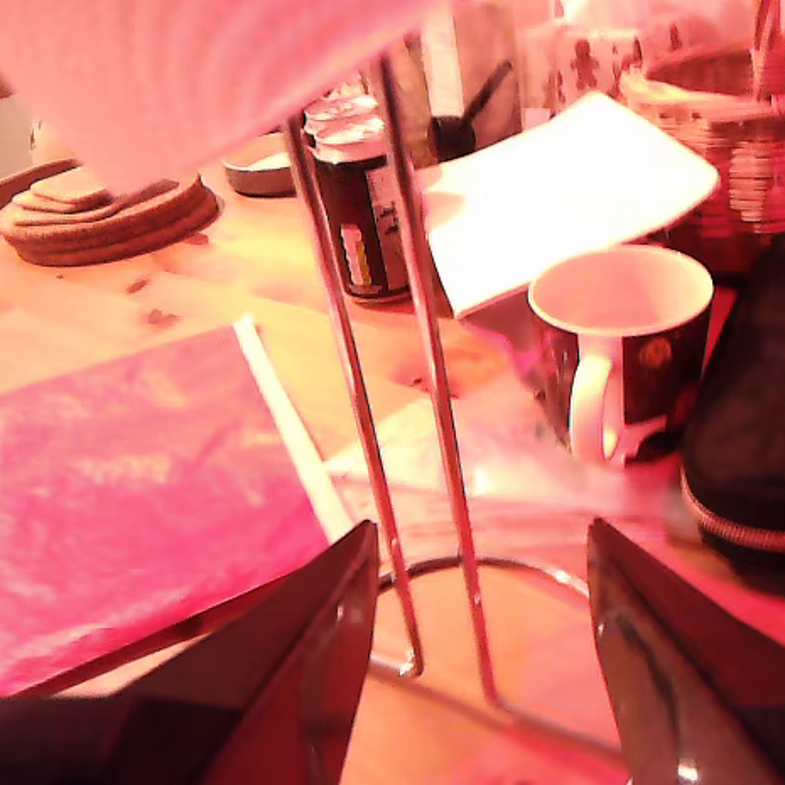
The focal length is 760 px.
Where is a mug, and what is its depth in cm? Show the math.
Pixel: (622, 313)
Edge pixels: (613, 246), (643, 440)
Apparent span = √((643 - 613)² + (440 - 246)²) = 196 px
True span ≈ 9.5 cm
Distance = focal length · true span / apparent span = 760 · 9.5 / 196 = 36.8 cm
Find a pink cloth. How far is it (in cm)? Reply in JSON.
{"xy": [157, 71], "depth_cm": 9.7}
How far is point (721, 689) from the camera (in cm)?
8.0
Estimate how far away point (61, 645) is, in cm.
30.4
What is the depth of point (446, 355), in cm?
46.2
